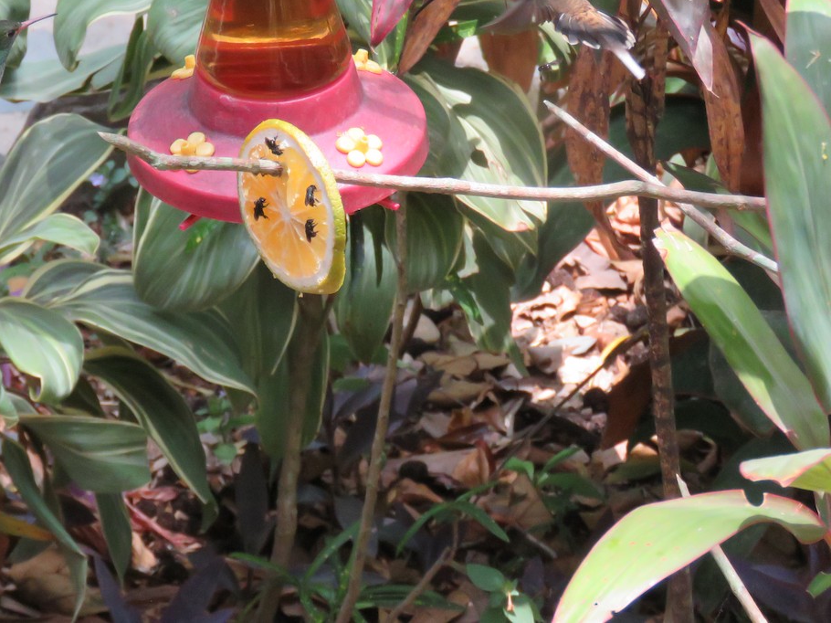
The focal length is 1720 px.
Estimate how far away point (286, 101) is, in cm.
89.0
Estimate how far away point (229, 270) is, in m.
1.168
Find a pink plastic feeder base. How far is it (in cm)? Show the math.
Location: (303, 111)
Endpoints: (130, 157), (426, 122)
Span in the image = √((426 − 130)² + (157 − 122)²) = 298 px
True span ≈ 15.6 cm
Distance = focal length × true span / span in the image = 1720 × 15.6 / 298 = 90.0 cm
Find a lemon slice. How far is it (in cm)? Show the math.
Location: (294, 210)
Endpoints: (268, 122), (318, 293)
Span in the image = √((318 − 268)² + (293 − 122)²) = 178 px
True span ≈ 7.9 cm
Distance = focal length × true span / span in the image = 1720 × 7.9 / 178 = 76.3 cm
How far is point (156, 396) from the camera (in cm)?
134.8
